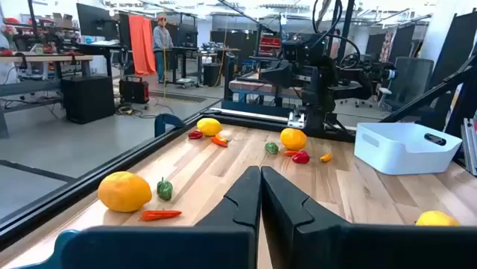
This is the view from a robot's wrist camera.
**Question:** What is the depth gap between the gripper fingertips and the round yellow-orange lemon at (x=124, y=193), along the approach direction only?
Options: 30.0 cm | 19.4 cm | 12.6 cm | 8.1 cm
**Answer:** 19.4 cm

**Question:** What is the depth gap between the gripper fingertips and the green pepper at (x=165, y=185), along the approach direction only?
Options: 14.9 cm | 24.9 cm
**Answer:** 24.9 cm

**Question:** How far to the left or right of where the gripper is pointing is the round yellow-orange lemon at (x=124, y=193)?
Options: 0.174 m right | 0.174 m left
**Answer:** 0.174 m left

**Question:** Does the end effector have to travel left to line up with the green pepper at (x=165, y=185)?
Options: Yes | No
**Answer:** Yes

